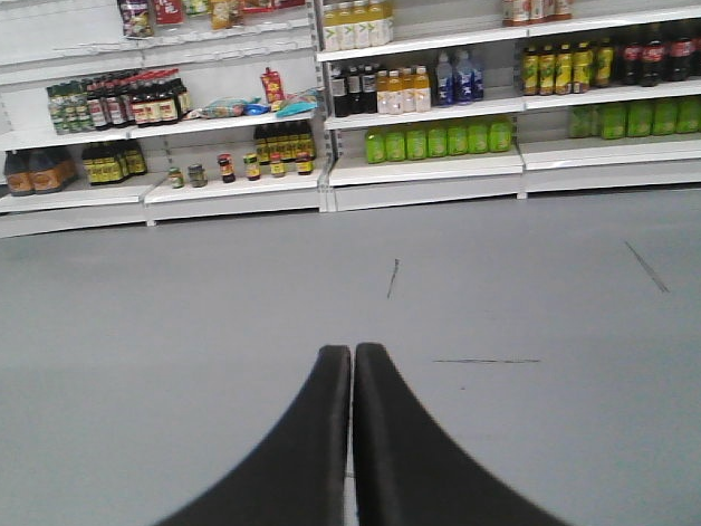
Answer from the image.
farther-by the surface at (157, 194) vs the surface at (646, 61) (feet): 1.6
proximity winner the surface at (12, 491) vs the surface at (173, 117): surface at (12, 491)
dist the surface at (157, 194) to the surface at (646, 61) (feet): 7.5
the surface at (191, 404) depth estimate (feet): 5.0
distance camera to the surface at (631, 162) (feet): 7.7
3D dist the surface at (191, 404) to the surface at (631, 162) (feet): 6.6
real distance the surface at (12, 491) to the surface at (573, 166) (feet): 7.5
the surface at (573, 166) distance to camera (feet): 7.9
